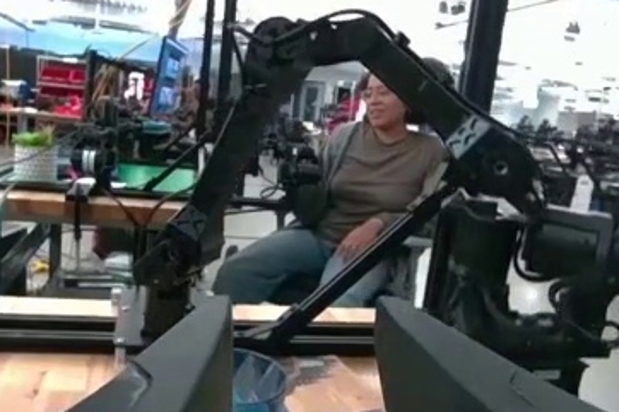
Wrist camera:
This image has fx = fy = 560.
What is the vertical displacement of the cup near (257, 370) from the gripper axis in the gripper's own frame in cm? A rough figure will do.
Down 20 centimeters.
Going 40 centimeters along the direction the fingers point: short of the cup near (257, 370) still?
Nope.
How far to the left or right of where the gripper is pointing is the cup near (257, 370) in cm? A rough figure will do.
Left 2 centimeters.
